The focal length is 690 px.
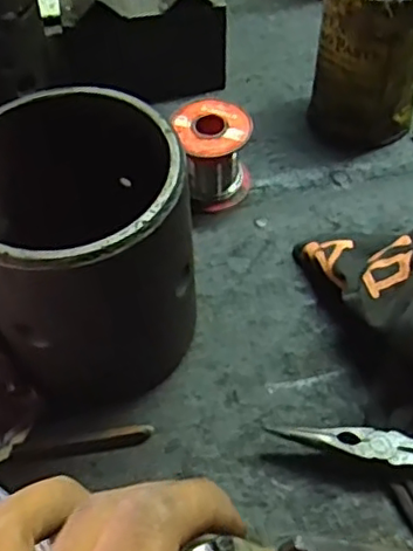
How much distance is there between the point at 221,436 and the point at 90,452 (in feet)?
0.229

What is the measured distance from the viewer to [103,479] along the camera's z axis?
359 millimetres

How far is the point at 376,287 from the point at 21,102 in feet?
0.674

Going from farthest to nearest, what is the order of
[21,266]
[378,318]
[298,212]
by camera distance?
[298,212] → [378,318] → [21,266]

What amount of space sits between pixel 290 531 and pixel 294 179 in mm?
244

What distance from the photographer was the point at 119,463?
364mm

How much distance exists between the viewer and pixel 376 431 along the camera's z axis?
35.0 cm

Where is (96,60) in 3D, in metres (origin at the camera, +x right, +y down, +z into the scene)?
(-0.136, -0.266, 0.845)

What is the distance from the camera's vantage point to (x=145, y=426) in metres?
0.370

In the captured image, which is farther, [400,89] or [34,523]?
[400,89]

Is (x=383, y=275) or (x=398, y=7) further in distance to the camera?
(x=398, y=7)

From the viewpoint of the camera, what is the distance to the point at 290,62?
58.3 centimetres

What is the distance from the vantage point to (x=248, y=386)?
15.26 inches

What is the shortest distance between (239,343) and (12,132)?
173 millimetres

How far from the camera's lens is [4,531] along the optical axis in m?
0.213

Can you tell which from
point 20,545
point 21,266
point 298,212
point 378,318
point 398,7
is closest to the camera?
point 20,545

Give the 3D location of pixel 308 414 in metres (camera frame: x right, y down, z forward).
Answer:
(0.054, 0.074, 0.375)

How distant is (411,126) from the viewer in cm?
51.8

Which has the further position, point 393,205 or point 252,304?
point 393,205

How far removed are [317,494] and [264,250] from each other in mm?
159

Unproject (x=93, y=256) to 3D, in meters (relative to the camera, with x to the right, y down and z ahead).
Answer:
(-0.047, -0.008, 0.282)

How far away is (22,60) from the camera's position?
476 mm

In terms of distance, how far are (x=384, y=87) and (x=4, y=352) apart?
0.297 meters
